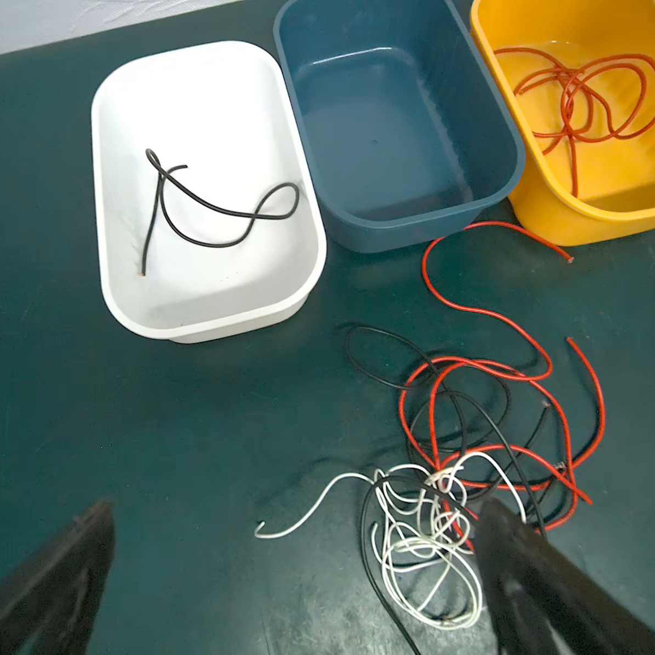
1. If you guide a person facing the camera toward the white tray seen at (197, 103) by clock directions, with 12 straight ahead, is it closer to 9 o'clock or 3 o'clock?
3 o'clock.
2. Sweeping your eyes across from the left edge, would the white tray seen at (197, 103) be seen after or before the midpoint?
Before.
